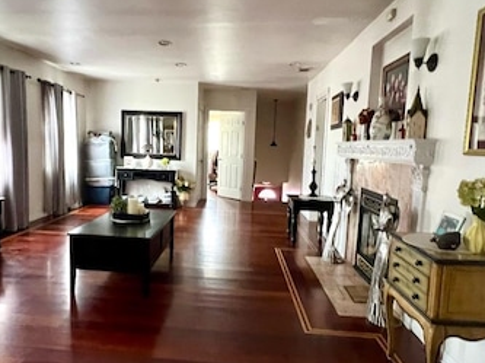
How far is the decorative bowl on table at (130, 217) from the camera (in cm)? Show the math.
Edges: (111, 218), (150, 217)
True span ~ 36.0 cm
Apparent span = sqrt((150 - 111)**2 + (218 - 217)**2) = 39 px
Focal length ~ 400 px
Depth = focal length * true span / apparent span = 400 * 36.0 / 39 = 369.2 cm
